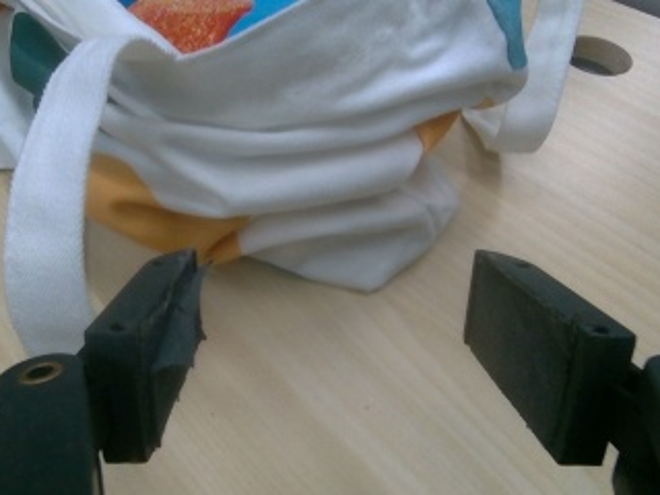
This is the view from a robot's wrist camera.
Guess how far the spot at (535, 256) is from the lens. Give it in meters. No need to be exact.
about 0.23m
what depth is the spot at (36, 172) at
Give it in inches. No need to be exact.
about 4in
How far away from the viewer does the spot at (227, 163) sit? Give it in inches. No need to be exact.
about 6in
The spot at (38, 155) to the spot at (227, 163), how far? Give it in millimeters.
about 61mm
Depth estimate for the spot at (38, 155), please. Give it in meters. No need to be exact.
about 0.10m
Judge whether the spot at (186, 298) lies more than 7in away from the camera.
no
